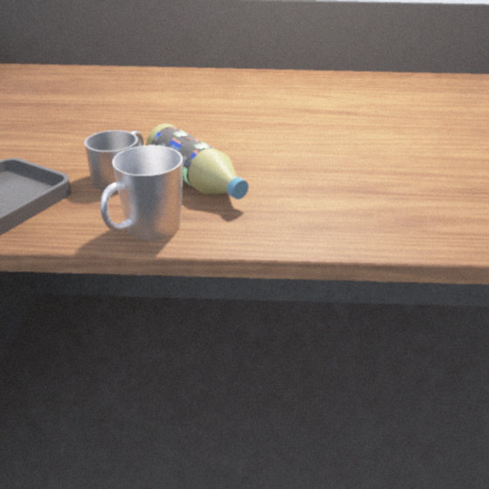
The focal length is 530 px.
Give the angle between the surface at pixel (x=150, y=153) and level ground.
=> approximately 88 deg
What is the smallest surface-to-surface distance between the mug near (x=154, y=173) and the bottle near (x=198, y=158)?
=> approximately 2.0 in
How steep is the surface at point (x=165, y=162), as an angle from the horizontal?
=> approximately 87 deg
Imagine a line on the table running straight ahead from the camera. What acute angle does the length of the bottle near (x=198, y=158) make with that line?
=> approximately 40 deg
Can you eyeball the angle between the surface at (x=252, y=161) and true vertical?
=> approximately 90 deg
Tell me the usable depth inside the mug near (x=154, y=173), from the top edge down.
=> approximately 3.7 in
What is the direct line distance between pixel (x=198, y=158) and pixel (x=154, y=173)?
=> approximately 3.0 in
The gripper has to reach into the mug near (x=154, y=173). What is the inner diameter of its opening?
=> approximately 3.4 in
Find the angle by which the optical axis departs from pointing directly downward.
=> approximately 55 deg
